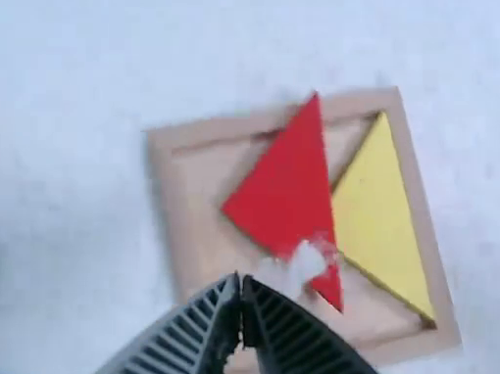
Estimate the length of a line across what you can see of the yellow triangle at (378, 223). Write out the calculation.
Real span ≈ 3.7 cm
Edges: (337, 233), (411, 216)
Apparent span = √((411 − 337)² + (233 − 216)²) = 76 px
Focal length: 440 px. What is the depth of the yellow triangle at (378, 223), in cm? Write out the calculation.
Distance from the camera = focal length × real span / apparent span = 440 × 3.7 / 76 = 21.4 cm
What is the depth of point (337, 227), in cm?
20.8
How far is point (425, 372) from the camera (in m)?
0.21
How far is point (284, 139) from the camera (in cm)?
21.0
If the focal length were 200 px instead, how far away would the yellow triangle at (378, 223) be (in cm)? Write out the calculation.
Distance from the camera = focal length × real span / apparent span = 200 × 3.7 / 76 = 9.7 cm
